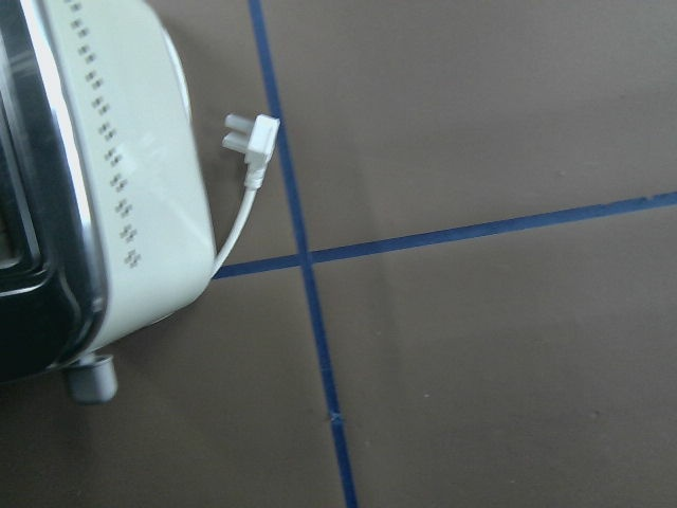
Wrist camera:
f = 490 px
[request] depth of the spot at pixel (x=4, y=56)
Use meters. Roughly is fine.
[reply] 0.21 m
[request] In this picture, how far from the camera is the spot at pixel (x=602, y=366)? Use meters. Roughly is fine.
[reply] 0.39 m
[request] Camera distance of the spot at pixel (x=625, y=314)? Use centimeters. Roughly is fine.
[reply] 38 cm
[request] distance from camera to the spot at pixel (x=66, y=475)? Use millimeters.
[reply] 434 mm
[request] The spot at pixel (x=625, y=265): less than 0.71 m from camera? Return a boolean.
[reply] true
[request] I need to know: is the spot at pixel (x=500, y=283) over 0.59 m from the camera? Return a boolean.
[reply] false
